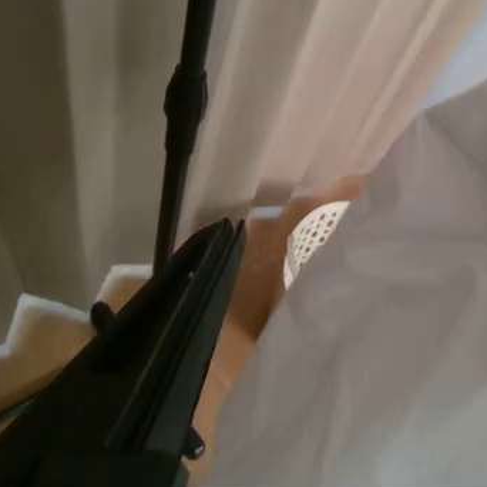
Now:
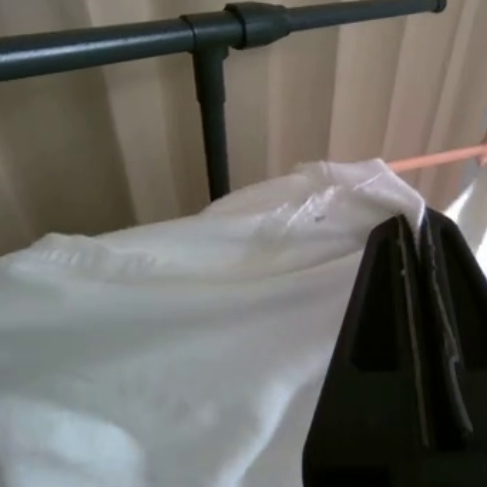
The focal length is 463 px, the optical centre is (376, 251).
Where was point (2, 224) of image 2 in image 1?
out of view
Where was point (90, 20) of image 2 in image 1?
out of view
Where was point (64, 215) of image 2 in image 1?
out of view
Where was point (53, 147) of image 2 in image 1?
out of view
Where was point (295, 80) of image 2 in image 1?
out of view
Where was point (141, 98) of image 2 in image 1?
out of view
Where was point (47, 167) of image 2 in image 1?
out of view
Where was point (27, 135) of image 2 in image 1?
out of view
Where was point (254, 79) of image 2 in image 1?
out of view
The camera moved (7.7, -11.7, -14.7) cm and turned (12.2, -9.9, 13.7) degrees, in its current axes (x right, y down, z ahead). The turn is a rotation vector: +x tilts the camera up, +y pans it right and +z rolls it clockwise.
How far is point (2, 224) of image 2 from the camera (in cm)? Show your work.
Same point in image 1: out of view, so can't triangulate
Estimated depth ≈ 51.4 cm
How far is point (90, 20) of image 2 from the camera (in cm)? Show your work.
Same point in image 1: out of view, so can't triangulate
Estimated depth ≈ 47.6 cm
